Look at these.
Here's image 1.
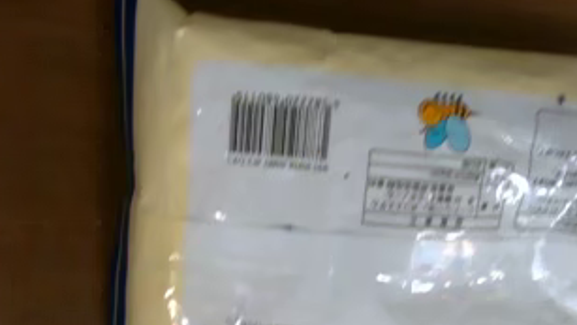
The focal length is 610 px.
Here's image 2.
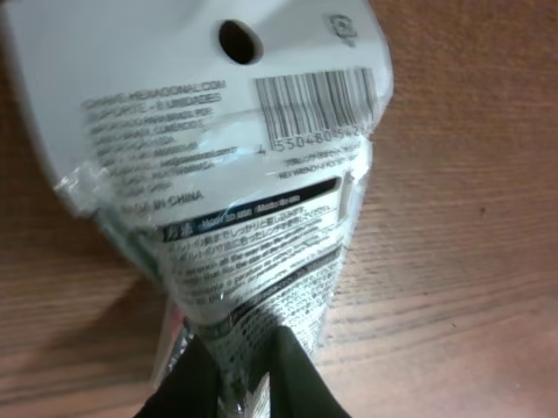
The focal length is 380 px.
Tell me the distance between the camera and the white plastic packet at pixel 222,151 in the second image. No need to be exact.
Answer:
80 millimetres
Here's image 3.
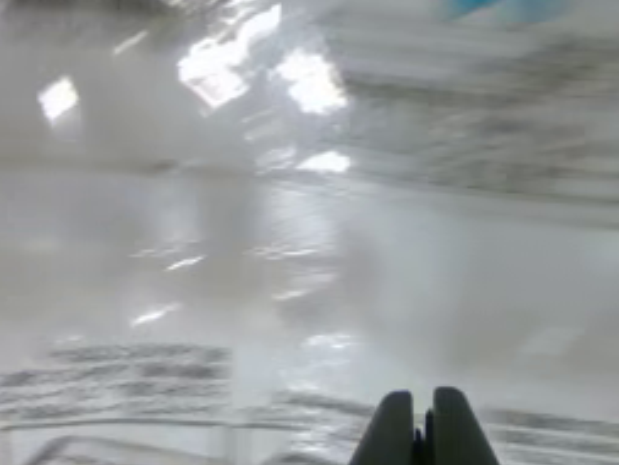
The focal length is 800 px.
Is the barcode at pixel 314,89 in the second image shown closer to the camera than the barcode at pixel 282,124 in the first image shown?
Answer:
yes
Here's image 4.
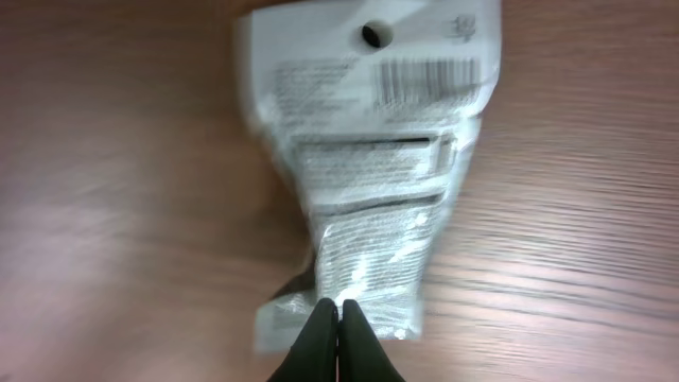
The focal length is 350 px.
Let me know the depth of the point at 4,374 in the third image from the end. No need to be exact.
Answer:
96 millimetres
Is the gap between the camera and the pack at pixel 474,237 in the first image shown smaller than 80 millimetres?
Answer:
no
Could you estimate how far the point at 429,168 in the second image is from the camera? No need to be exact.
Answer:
136 millimetres
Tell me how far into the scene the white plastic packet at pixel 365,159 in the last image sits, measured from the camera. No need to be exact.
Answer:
126 millimetres
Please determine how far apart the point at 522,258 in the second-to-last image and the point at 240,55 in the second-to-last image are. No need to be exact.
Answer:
59 millimetres
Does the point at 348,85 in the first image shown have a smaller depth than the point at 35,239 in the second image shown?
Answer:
no
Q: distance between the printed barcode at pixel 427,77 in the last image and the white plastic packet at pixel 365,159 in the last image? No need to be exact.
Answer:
35 millimetres
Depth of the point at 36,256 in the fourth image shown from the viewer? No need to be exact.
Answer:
172 millimetres
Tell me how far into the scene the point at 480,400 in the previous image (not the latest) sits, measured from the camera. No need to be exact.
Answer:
143 millimetres
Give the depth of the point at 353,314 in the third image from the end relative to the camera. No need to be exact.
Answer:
147 millimetres
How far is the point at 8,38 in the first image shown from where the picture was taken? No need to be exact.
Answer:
187 millimetres
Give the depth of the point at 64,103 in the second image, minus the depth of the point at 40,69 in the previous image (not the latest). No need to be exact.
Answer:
-52 millimetres
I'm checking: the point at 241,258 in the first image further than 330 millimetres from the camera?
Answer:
no
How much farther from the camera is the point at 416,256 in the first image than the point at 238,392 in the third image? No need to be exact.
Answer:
27 millimetres
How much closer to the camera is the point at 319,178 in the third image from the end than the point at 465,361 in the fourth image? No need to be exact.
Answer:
87 millimetres
